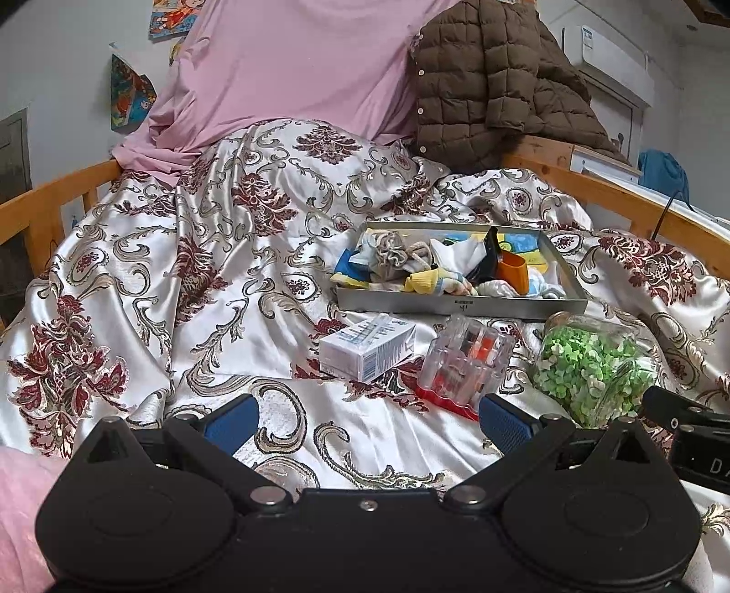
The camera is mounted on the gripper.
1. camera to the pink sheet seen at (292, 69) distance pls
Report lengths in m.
About 0.972 meters.
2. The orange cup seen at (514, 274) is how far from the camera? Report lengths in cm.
About 40.8 centimeters.
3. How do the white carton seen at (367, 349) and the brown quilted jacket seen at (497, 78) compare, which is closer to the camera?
The white carton.
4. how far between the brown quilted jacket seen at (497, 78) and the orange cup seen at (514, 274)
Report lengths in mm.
About 762 millimeters.
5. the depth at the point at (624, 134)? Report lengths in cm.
About 158.9 centimeters.
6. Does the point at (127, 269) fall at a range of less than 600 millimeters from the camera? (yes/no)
Yes.
